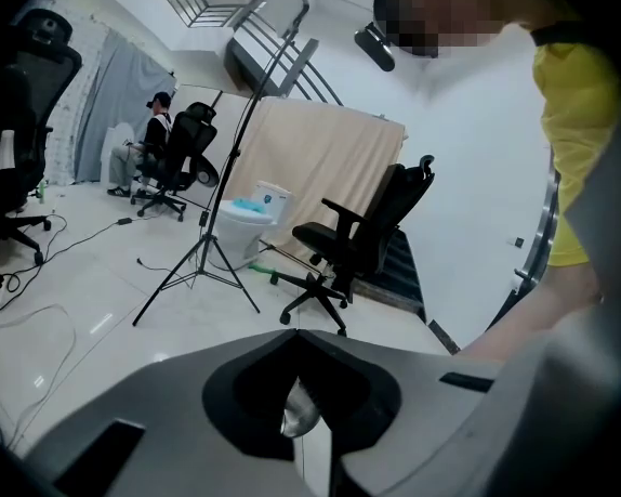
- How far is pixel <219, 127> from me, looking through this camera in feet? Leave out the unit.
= 5.6
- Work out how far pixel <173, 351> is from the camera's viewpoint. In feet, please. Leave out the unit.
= 1.4
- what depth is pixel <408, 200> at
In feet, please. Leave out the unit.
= 2.5
